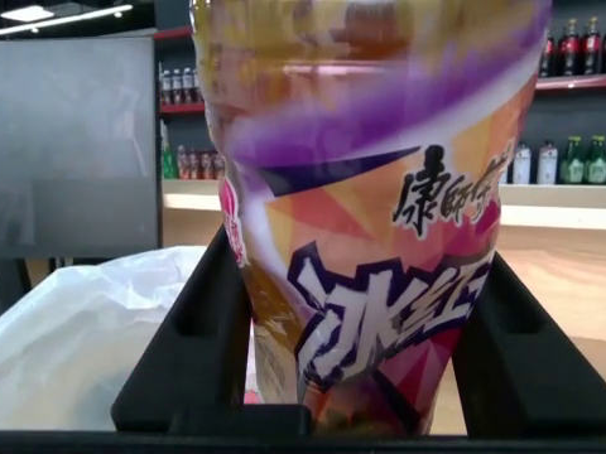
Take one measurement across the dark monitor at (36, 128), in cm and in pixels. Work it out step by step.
Real size ≈ 29.6 cm
Opposite edges: (36, 40), (36, 256)
Size in the image = 256 - 40 = 216 px
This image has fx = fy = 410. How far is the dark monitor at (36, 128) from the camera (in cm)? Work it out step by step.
Depth = focal length · real size / size in the image = 410 · 29.6 / 216 = 56.2 cm
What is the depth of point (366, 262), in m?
0.072
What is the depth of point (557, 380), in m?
0.070
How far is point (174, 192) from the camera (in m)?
0.577
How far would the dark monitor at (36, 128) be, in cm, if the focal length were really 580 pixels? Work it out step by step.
Depth = focal length · real size / size in the image = 580 · 29.6 / 216 = 79.5 cm
